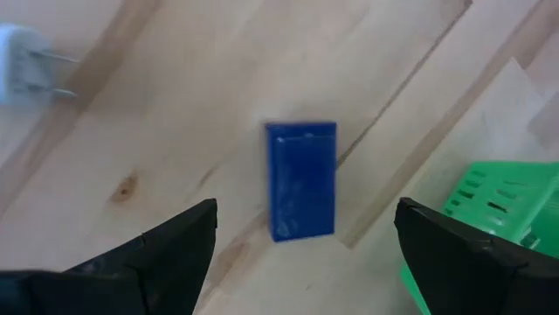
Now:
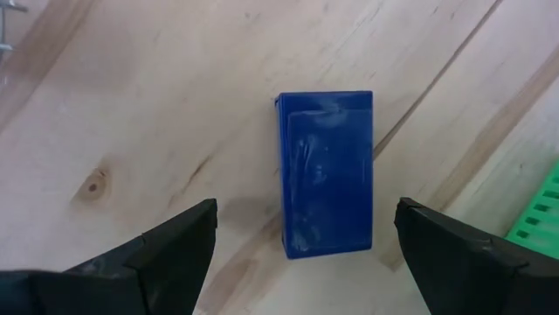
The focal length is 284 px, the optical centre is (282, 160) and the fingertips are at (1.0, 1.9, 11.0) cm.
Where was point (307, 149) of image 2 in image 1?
[289, 164]
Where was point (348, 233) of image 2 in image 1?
[317, 222]
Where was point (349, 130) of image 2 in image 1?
[320, 151]
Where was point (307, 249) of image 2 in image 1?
[287, 235]
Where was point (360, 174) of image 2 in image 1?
[327, 181]
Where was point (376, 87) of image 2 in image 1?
[339, 116]
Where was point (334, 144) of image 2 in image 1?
[309, 160]
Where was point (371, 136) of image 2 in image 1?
[335, 154]
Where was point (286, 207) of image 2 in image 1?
[273, 206]
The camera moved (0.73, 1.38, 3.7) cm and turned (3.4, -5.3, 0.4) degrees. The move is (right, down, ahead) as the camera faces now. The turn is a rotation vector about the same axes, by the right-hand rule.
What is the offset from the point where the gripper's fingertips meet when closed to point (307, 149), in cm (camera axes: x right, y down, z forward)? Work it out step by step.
Same point in image 1: (289, 164)
Lens distortion: small
Without the rotation = (289, 164) rotated by (-3.4, 5.3, -0.4) degrees = (316, 181)
Disparity in y = 181 - 149 = 32 px
Pixels from centre = 181 - 160 = 21 px
Depth = (focal length * move down - pixels from centre * move ahead) / disparity = (284 * 1.38 - 21 * 3.7) / 32 = (391.92 - 77.7) / 32 = 314.22 / 32 = 9.8 cm
Right of the camera = (x - centre x) * depth / focal length = (307 - 282) * 9.8 / 284 = 0.9 cm
Down from the camera = (y - centre y) * depth / focal length = (149 - 160) * 9.8 / 284 = -0.4 cm
From the fingertips = (right, down, depth) - fingertips = (0.9, -0.4, 9.8) - (1.0, 1.9, 11.0) = (-0.1, -2.3, -1.2) cm
Between the fingers? no
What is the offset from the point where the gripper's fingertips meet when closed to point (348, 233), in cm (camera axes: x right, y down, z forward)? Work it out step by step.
Same point in image 1: (317, 222)
Lens distortion: small
Without the rotation = (317, 222) rotated by (-3.4, 5.3, -0.4) degrees = (345, 241)
Disparity in y = 241 - 233 = 8 px, too small to triangulate
Depth ~ 10.7 cm
Right of the camera = (x - centre x) * depth / focal length = (348 - 282) * 10.7 / 284 = 2.5 cm
Down from the camera = (y - centre y) * depth / focal length = (233 - 160) * 10.7 / 284 = 2.8 cm
From the fingertips = (right, down, depth) - fingertips = (2.5, 2.8, 10.7) - (1.0, 1.9, 11.0) = (1.5, 0.9, -0.3) cm
Between the fingers? yes
